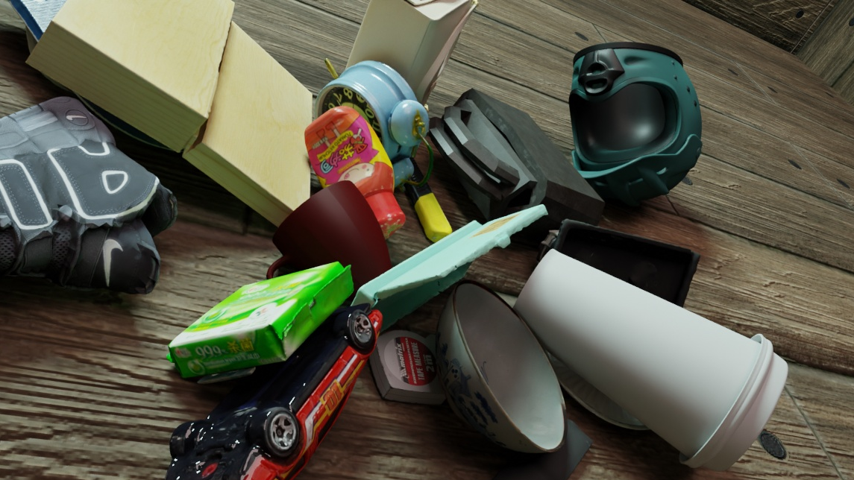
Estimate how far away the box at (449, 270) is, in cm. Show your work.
Edge pixels: (382, 313), (544, 205)
Real size across the line of sight ≈ 16.8 cm
Apparent size = √((544 − 382)² + (313 − 205)²) = 195 px
Focal length ≈ 680 px
Depth = focal length × real size / apparent size = 680 × 16.8 / 195 = 58.6 cm
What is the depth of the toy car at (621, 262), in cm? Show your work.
Edge pixels: (549, 232), (691, 280)
Real size across the line of sight ≈ 17.2 cm
Apparent size = √((691 − 549)² + (280 − 232)²) = 150 px
Depth = focal length × real size / apparent size = 680 × 17.2 / 150 = 78.0 cm
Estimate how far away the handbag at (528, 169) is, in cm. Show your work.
Edge pixels: (471, 88), (590, 223)
Real size across the line of sight ≈ 21.0 cm
Apparent size = √((590 − 471)² + (223 − 88)²) = 180 px
Depth = focal length × real size / apparent size = 680 × 21.0 / 180 = 79.3 cm
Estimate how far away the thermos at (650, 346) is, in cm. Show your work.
Edge pixels: (546, 253), (761, 431)
Real size across the line of sight ≈ 25.2 cm
Apparent size = √((761 − 546)² + (431 − 253)²) = 279 px
Depth = focal length × real size / apparent size = 680 × 25.2 / 279 = 61.4 cm
